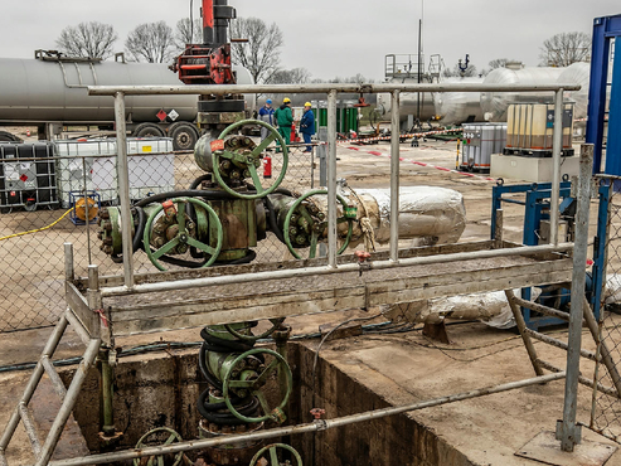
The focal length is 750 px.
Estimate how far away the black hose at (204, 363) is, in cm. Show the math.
Endpoints: (202, 342), (219, 389)
Physical size ≈ 31.7 cm
Apparent size = √((219 − 202)² + (389 − 342)²) = 50 px
Depth = focal length × physical size ÷ apparent size = 750 × 31.7 ÷ 50 = 475.5 cm
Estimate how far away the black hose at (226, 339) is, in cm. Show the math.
Endpoints: (199, 333), (253, 345)
Physical size ≈ 34.6 cm
Apparent size = √((253 − 199)² + (345 − 333)²) = 55 px
Depth = focal length × physical size ÷ apparent size = 750 × 34.6 ÷ 55 = 471.8 cm
